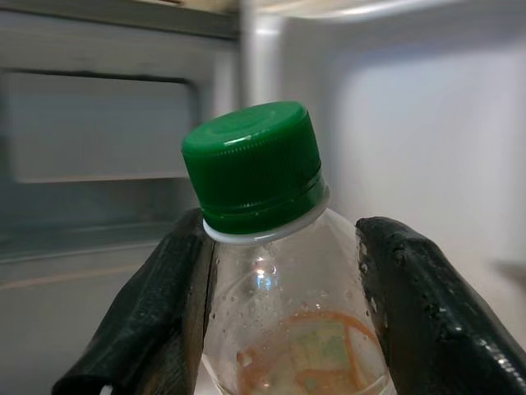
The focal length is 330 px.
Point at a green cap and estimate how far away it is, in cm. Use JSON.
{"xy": [252, 158], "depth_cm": 6.3}
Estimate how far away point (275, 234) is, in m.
0.073
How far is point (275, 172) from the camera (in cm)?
6.5
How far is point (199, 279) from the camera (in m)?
0.070
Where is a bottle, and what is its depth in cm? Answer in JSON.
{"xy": [291, 332], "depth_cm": 8.9}
